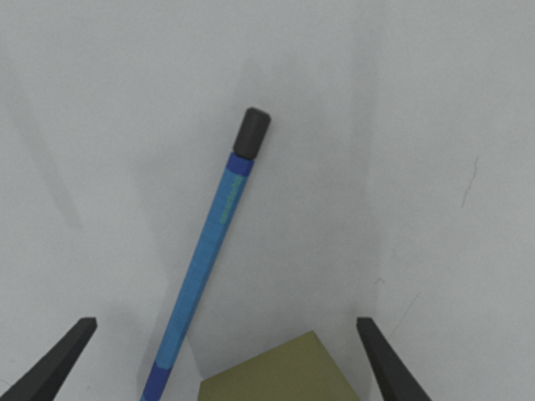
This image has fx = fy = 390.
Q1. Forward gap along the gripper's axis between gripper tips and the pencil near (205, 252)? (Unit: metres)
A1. 0.007 m

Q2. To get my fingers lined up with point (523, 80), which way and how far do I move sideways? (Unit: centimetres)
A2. 8.1 cm to the right

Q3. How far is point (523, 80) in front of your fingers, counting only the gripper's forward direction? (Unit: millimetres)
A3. 10 mm

